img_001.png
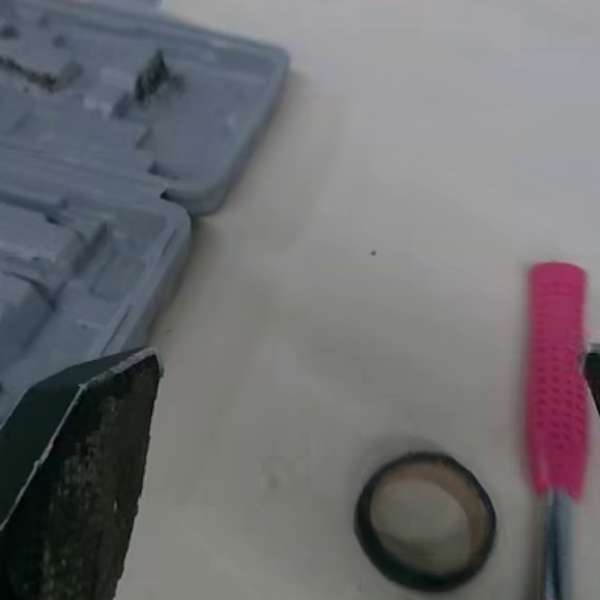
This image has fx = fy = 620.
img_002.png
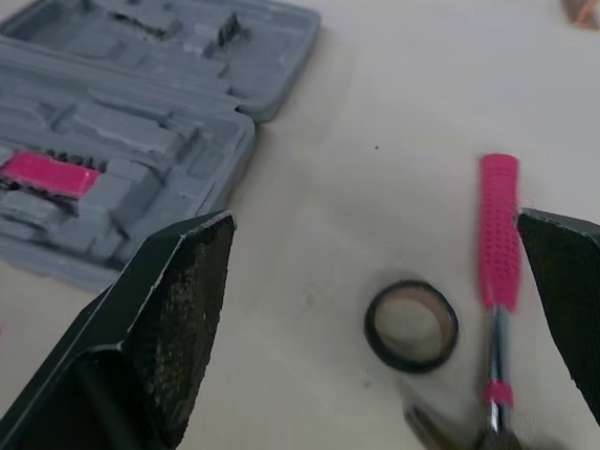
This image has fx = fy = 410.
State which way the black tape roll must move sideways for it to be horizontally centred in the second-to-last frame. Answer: Left.
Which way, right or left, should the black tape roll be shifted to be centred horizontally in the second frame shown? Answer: Left.
